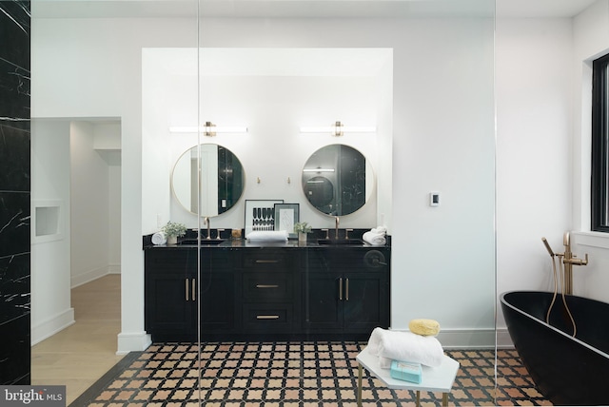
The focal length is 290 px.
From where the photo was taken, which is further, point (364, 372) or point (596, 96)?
point (596, 96)

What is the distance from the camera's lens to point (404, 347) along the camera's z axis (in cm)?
137

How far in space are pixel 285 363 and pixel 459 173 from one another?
152 centimetres

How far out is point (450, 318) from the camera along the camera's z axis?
1.71 meters

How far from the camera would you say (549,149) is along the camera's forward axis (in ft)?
7.51

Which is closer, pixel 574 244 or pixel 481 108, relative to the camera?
pixel 481 108

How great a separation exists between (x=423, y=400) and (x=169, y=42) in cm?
251

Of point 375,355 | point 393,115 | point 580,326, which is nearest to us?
point 375,355

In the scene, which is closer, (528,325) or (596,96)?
(528,325)

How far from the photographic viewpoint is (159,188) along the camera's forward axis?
174 centimetres

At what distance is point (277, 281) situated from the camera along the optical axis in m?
1.65

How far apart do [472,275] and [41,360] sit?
8.41 ft

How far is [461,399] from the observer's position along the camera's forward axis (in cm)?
160

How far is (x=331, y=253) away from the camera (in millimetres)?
1666

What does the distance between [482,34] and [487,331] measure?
5.87ft

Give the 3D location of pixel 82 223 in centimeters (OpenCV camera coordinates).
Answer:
(-144, 13, 186)

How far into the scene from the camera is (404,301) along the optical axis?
5.56ft

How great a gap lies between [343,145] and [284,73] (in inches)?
21.4

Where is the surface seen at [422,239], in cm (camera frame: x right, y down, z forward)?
(72, 22, 173)

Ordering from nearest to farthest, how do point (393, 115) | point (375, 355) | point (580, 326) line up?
point (375, 355) < point (393, 115) < point (580, 326)

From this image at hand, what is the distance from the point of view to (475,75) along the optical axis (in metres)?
1.75

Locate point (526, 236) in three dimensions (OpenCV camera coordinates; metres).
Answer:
(1.77, 0.26, 2.28)

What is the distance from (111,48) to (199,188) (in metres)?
1.06
